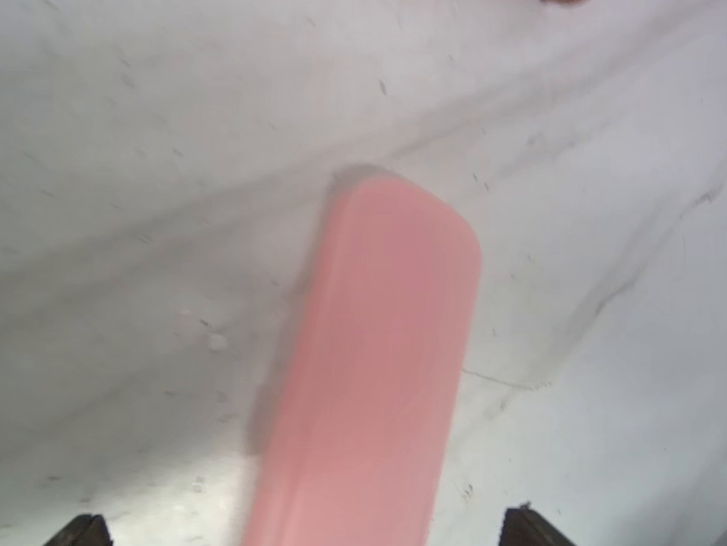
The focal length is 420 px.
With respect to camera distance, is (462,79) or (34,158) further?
(462,79)

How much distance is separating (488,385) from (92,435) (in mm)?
181

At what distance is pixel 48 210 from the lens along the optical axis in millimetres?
113

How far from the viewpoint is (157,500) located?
128mm

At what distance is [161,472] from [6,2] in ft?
0.471

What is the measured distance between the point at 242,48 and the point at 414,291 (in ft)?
0.385

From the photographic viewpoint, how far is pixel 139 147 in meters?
0.129

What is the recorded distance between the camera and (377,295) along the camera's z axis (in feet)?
0.604

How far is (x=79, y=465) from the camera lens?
115 mm

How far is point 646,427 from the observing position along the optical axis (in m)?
0.313

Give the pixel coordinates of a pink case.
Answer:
[360, 421]

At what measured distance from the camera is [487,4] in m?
0.231

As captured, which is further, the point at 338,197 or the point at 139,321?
the point at 338,197

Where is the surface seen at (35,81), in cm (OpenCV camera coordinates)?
(-9.8, -5.4, 11.2)

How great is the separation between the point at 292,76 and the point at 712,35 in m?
0.387

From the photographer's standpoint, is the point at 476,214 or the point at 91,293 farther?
the point at 476,214

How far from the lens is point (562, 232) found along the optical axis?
0.264 meters

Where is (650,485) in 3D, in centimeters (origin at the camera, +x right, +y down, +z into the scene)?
(18.7, 13.4, 31.4)
